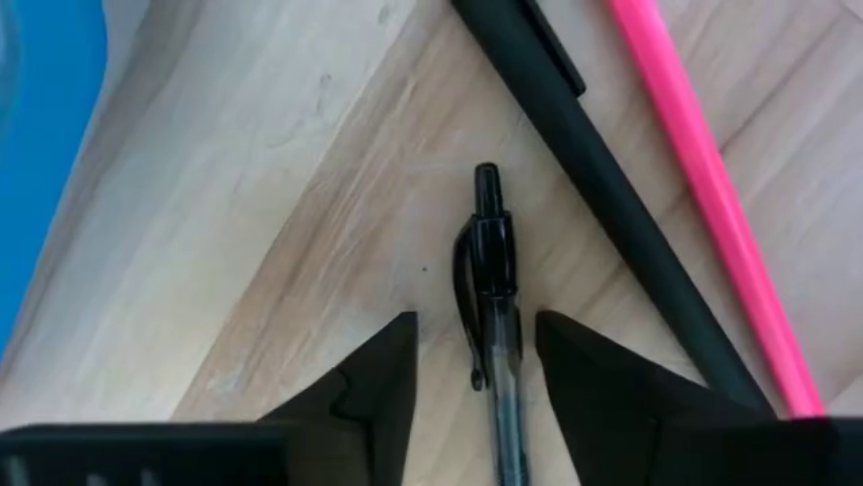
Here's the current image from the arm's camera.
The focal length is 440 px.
### What direction, left or right, puts the gripper in line with the black pen seen at (607, 191)?
Options: right | left
right

### Is the pink pencil seen at (708, 203) rightward of where the gripper currently is?
Options: Yes | No
Yes

### In camera terms, does the TCP go up or down to point at the black pen seen at (607, 191)?
Options: down | up
up

